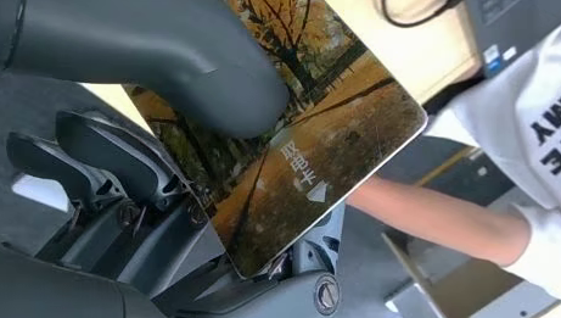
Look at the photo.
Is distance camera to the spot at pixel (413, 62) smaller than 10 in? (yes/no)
No
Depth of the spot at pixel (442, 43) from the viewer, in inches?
Roughly 23.5 in
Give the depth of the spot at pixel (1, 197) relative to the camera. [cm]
Roughly 144.7 cm
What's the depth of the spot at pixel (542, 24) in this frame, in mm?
Roughly 635 mm
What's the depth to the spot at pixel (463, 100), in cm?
Roughly 93.4 cm
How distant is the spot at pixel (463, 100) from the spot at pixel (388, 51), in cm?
Roughly 42.0 cm
